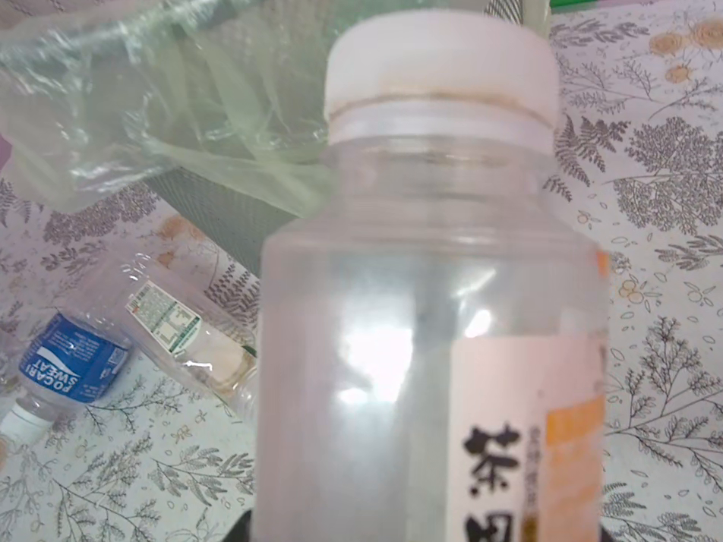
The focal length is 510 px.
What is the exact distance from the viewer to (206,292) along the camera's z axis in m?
0.49

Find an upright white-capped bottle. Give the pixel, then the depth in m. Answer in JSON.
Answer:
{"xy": [408, 358], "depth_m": 0.062}

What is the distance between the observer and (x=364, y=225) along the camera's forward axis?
69 mm

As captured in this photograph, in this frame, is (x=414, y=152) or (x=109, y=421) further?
(x=109, y=421)

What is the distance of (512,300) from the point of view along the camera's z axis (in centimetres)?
6.1

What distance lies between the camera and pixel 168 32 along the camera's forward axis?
14.4 cm

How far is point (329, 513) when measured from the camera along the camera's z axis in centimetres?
6.7

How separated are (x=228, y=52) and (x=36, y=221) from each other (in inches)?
23.42

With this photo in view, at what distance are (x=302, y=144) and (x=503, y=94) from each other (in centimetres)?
11.4

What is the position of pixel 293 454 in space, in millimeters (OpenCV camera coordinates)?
(-9, 23, 71)

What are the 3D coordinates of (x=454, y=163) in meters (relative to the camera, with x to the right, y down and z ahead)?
(0.013, -0.014, 0.070)

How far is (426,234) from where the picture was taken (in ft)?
0.21

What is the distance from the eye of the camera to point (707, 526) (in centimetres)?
26.6

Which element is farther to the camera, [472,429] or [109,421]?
[109,421]

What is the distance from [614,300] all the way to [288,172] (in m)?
0.27

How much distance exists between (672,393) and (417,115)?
31.3cm

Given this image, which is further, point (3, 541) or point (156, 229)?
point (156, 229)

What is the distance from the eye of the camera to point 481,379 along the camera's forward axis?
2.33 inches
